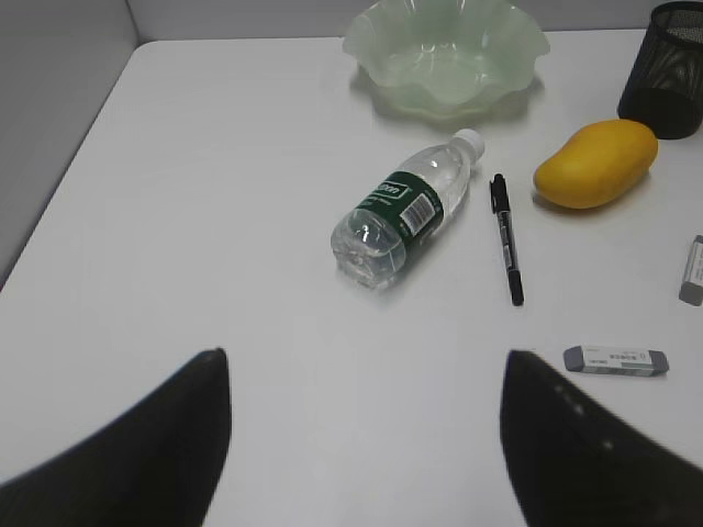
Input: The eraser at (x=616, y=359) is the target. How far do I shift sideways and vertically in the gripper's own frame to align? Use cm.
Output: In the gripper frame, pointing the fingers straight at the eraser at (x=616, y=359) calls for a shift of 17.5 cm to the right and 12.9 cm down.
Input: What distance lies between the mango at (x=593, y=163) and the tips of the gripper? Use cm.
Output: That's about 38.9 cm.
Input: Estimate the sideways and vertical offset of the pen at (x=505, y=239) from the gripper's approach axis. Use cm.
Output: The in-plane displacement from the gripper axis to the pen at (x=505, y=239) amounts to 12.1 cm to the right and 8.0 cm down.
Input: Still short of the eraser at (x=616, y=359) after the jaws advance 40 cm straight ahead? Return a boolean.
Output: False
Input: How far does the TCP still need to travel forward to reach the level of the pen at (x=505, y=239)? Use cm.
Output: Around 31.7 cm forward.
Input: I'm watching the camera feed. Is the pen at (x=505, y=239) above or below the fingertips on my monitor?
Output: The pen at (x=505, y=239) appears above the fingertips in the picture.
